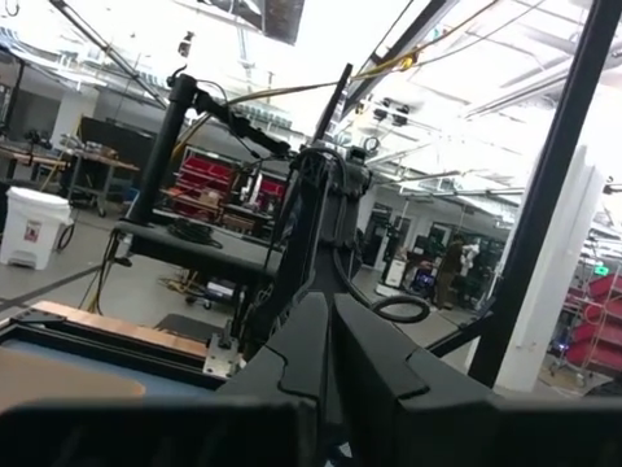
From the lens, the surface at [79, 203] is about 518 cm away.
In this image, the surface at [11, 170] is behind the surface at [13, 302] by roughly 151 cm.
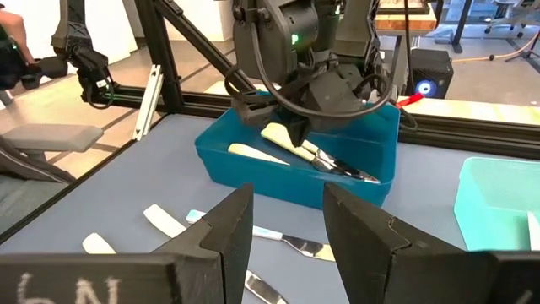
From the lens, the surface at [332, 117] is about 29 cm away.
In this image, the surface at [202, 67] is behind the surface at [183, 183] by roughly 253 cm.
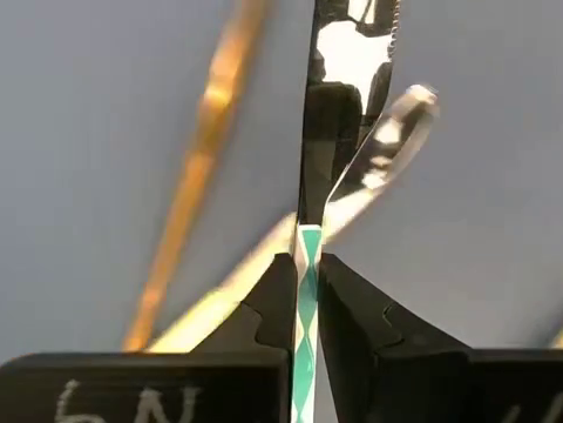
From the lens, the surface at [116, 196] is about 16 cm away.
In this image, the surface at [32, 163] is behind the surface at [299, 62] by roughly 3 cm.
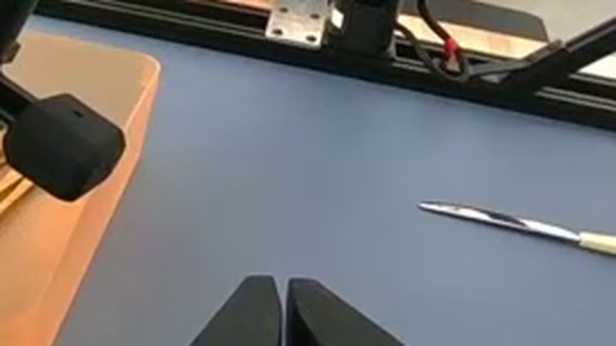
From the lens, the surface at [422, 90] is about 66 cm away.
